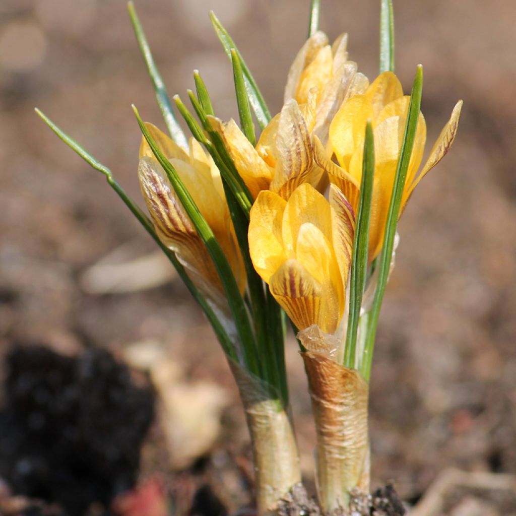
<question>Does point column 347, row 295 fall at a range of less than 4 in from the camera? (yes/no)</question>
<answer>no</answer>
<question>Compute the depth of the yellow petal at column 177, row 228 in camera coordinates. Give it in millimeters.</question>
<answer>151 mm</answer>
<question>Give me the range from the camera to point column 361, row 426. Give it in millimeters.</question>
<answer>166 mm</answer>
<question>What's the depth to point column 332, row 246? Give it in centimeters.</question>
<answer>14.4 cm</answer>
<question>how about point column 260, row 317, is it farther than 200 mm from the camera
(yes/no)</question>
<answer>no</answer>
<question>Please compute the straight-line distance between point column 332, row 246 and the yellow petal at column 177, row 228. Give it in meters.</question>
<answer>0.027 m</answer>
